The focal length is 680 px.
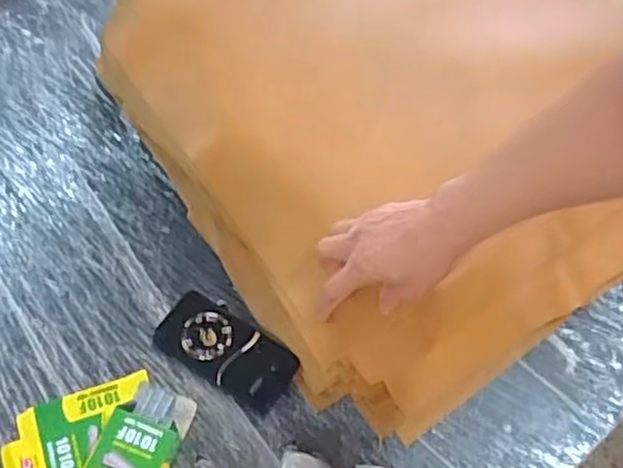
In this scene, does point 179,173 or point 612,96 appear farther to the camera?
point 179,173

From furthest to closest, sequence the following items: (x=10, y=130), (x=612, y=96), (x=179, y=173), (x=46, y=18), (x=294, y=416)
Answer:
(x=46, y=18) > (x=10, y=130) > (x=179, y=173) > (x=294, y=416) > (x=612, y=96)

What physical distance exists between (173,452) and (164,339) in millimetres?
140

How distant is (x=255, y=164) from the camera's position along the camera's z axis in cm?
75.9

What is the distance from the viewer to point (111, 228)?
0.874m

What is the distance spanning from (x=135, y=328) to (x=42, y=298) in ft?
0.402

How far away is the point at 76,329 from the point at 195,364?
154mm

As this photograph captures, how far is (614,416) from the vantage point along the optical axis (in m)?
0.752

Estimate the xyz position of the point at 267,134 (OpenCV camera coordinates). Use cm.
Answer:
(-5.0, -10.9, 77.7)

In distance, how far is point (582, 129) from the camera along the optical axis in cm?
45.7

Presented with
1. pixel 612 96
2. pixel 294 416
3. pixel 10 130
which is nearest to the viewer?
pixel 612 96

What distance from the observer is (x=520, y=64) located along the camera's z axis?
85.3cm

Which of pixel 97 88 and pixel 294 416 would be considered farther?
pixel 97 88

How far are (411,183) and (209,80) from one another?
0.279m

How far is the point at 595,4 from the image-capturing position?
2.944ft

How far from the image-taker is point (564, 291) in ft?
2.634

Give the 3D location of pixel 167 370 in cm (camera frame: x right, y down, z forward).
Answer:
(-16.8, 15.9, 77.3)

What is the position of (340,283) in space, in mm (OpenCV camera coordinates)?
(27, 48, 639)

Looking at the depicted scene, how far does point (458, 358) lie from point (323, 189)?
0.808 feet

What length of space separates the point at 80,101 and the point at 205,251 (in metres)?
0.314

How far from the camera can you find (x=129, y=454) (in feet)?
2.243

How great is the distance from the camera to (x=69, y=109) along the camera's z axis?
97.8cm

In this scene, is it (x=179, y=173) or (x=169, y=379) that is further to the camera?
(x=179, y=173)
